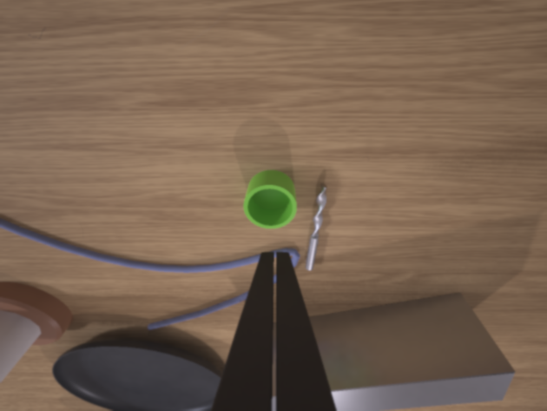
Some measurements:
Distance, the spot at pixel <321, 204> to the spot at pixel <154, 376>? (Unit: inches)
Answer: 14.7
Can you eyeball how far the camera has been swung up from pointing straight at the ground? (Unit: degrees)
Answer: 35
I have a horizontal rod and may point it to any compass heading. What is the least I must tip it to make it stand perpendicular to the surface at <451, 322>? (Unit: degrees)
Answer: 0
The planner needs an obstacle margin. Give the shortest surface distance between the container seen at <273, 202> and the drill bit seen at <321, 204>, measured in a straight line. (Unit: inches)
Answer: 0.6
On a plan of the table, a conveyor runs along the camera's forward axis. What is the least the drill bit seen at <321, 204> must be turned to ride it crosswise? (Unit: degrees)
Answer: 88
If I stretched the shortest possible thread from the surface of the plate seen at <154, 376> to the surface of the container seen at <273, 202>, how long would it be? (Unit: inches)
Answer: 8.5
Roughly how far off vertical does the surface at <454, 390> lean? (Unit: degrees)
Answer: 90
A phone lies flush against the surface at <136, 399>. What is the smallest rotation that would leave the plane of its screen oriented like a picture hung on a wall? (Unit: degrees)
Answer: 69
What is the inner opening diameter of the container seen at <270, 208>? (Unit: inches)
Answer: 1.2
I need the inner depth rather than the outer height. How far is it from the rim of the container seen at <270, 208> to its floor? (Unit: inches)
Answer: 0.7
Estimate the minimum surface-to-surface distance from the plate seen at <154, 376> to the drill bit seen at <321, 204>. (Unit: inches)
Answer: 7.4
